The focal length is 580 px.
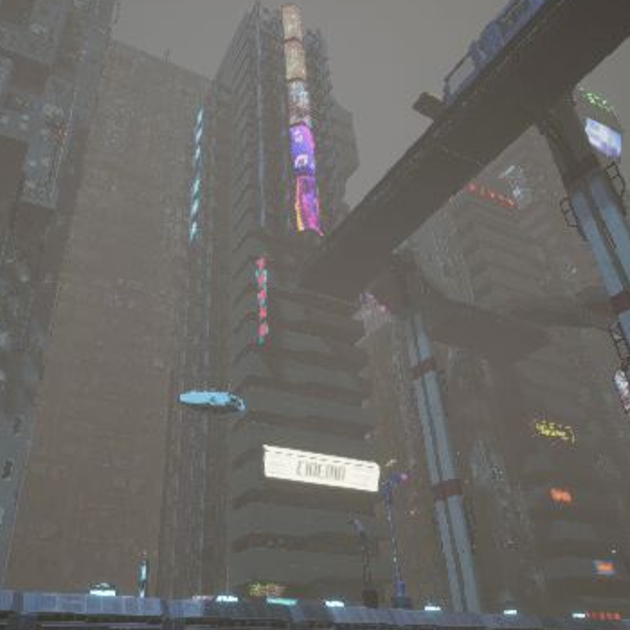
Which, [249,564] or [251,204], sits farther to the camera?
[251,204]

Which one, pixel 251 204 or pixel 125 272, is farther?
pixel 125 272

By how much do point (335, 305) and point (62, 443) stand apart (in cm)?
3406

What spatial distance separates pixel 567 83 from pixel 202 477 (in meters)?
35.9

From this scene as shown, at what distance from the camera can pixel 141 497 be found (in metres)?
62.8

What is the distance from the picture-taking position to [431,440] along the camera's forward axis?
137ft

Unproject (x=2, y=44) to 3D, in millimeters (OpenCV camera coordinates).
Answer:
(-28666, -24788, 49893)

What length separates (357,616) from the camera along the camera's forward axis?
2828 cm

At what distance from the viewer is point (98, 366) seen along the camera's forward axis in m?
67.5

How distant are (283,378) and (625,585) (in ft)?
116

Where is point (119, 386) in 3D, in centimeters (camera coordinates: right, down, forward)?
(-2409, 872, 6794)

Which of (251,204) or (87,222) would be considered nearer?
(251,204)

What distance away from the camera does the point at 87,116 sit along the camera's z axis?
53078 millimetres

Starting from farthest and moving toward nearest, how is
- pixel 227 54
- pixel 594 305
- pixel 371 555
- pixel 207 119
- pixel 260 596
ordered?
1. pixel 227 54
2. pixel 207 119
3. pixel 594 305
4. pixel 371 555
5. pixel 260 596

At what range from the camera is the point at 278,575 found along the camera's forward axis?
126 feet

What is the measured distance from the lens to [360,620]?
2816 cm

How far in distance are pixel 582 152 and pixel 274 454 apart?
27.9 metres

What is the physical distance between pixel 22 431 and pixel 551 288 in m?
62.5

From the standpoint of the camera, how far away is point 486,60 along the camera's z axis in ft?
121

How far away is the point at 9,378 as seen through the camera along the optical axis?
3744 cm

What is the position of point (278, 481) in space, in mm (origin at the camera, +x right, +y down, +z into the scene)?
(-2853, 12033, 41374)

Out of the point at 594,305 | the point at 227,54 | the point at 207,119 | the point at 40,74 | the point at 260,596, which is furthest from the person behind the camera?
the point at 227,54

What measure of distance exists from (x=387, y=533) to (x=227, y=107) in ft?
168
